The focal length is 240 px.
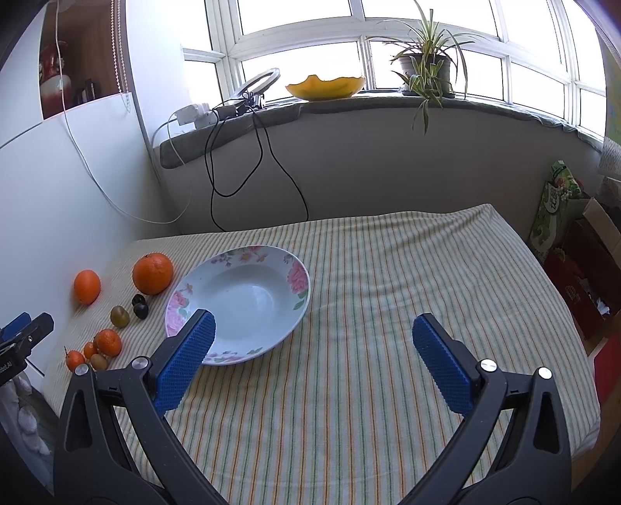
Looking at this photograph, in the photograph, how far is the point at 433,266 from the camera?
0.904 feet

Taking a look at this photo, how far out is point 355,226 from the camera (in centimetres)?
37.1

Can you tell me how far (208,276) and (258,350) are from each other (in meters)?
0.151

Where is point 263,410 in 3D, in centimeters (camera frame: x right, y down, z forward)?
(-4.0, 14.2, 16.8)

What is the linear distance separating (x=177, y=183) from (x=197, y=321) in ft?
2.069

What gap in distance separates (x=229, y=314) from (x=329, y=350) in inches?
5.07

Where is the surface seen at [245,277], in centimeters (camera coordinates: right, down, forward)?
(-8.6, 4.3, 30.6)

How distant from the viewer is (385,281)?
0.895ft

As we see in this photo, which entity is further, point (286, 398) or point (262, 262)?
point (262, 262)

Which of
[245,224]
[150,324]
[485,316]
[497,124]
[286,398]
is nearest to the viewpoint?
[286,398]

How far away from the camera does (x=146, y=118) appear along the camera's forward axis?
0.503 m

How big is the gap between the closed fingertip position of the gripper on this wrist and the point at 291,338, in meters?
0.120

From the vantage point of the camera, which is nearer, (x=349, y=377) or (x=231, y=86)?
(x=349, y=377)

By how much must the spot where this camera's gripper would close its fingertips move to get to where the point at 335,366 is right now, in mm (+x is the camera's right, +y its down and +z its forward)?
(22, 73, 68)

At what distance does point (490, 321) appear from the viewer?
0.624ft

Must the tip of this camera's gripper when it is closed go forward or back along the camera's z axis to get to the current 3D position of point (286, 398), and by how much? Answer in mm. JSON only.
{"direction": "forward", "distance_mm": 47}

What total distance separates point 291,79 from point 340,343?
127.1cm

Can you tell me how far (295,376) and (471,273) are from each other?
0.237 meters

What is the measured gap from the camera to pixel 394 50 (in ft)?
2.808

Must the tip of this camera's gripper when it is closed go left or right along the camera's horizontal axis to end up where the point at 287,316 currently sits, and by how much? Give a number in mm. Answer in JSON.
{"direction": "left", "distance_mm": 25}

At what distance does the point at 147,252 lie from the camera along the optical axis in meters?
0.430

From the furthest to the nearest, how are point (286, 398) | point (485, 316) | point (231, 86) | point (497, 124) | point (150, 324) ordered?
1. point (231, 86)
2. point (497, 124)
3. point (150, 324)
4. point (485, 316)
5. point (286, 398)

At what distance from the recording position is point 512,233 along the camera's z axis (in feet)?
0.900

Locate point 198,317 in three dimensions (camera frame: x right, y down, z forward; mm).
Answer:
(-49, 31, 92)

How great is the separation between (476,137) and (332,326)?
1.752 feet

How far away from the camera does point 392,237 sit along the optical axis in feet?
1.101
